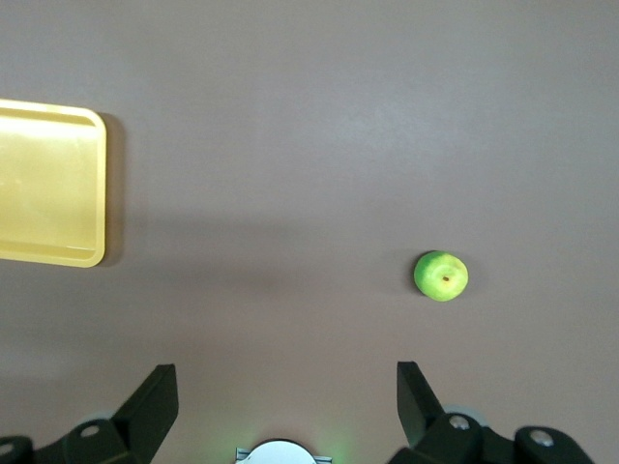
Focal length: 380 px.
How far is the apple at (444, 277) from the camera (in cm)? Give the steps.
True span ≈ 8.2 cm
Edges: (416, 263), (464, 288)
Span in the image = √((464 - 416)² + (288 - 263)²) = 54 px
Depth = focal length · true span / span in the image = 380 · 8.2 / 54 = 57.7 cm
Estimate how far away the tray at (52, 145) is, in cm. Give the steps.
True span ≈ 26.0 cm
Edges: (51, 263), (53, 105)
Span in the image = √((53 - 51)² + (263 - 105)²) = 158 px
Depth = focal length · true span / span in the image = 380 · 26.0 / 158 = 62.5 cm
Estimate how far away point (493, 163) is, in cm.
61.2
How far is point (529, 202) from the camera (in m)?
0.62
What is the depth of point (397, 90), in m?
0.59
